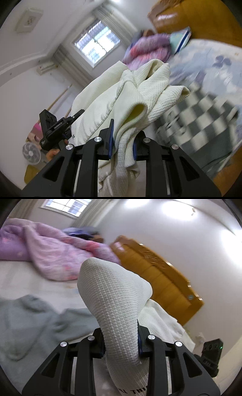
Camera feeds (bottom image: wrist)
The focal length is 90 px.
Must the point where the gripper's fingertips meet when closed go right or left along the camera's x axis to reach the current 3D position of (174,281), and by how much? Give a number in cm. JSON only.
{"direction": "right", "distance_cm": 58.2}

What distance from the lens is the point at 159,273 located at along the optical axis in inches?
39.50

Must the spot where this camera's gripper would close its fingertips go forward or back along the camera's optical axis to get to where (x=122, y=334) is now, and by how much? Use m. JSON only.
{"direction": "back", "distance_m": 0.059}

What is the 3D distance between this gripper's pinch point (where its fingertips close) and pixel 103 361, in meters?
0.29

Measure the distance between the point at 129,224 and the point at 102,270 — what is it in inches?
80.08

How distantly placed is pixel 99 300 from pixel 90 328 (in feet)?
1.19

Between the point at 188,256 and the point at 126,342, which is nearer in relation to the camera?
the point at 126,342

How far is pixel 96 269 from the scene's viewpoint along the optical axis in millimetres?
85

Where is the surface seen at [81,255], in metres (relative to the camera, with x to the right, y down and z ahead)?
(-0.309, -0.308, 0.604)

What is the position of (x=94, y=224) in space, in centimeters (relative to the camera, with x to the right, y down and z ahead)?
(-88.6, -226.4, 215.9)

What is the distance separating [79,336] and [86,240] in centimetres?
75.3

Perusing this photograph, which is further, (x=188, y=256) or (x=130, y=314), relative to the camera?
(x=188, y=256)

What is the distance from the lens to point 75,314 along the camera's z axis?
36.2cm

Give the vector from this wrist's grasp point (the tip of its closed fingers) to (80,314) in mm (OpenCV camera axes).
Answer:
(-191, 46, 257)

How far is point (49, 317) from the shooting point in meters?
0.28

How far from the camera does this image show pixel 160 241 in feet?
3.67

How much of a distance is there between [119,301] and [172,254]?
1.29 m

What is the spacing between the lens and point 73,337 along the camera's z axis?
0.31m

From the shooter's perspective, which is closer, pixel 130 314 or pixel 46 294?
pixel 130 314

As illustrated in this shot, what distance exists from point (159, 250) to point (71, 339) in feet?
4.52

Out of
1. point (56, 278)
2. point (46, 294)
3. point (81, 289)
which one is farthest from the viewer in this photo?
point (56, 278)

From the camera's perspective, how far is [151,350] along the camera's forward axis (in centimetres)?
6.5

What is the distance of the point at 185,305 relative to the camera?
0.80m

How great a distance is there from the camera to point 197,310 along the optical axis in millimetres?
722

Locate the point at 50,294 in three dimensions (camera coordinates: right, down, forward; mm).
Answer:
(-374, -11, 375)

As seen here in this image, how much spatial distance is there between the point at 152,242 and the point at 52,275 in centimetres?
135.4

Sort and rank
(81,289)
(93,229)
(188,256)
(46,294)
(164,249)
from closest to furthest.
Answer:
(81,289) < (46,294) < (188,256) < (164,249) < (93,229)
